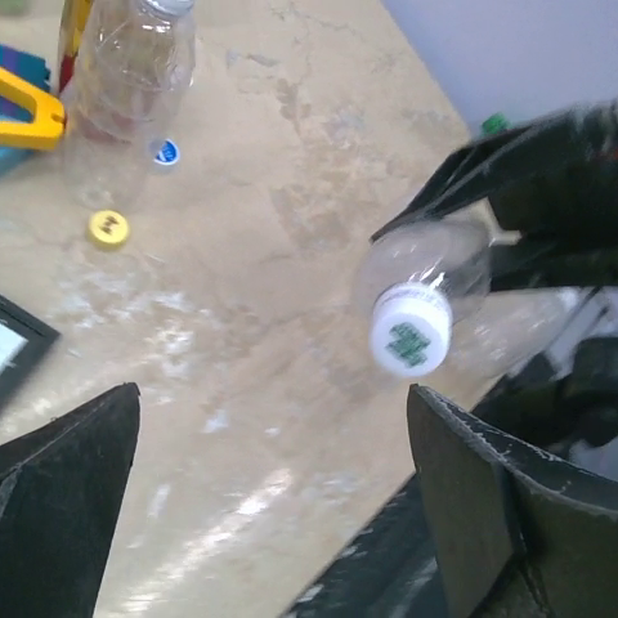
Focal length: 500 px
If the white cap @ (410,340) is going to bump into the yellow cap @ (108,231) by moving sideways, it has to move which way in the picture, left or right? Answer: left
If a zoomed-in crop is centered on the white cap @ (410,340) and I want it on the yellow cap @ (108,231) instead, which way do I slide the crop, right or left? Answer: left
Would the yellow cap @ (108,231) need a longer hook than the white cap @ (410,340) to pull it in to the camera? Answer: yes
